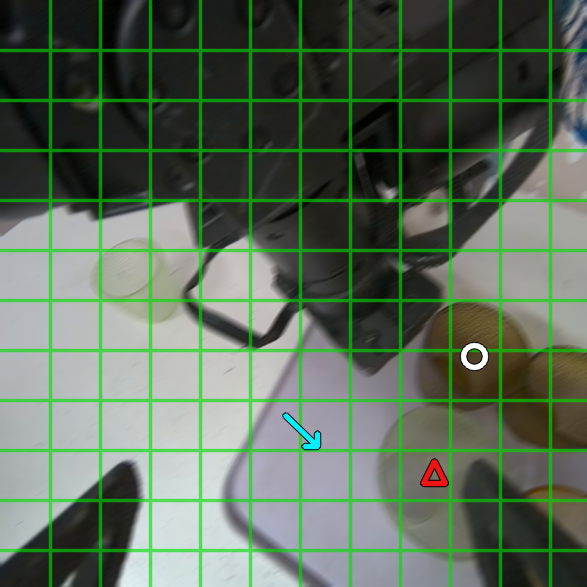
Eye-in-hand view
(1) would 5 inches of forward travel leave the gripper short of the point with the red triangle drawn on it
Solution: No.
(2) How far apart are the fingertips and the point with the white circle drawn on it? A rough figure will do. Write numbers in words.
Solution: Eleven inches.
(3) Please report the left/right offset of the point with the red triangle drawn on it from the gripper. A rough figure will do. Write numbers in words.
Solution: Right: three inches.
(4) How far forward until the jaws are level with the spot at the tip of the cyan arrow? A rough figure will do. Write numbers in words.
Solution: Six inches.
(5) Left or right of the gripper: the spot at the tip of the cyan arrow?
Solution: Right.
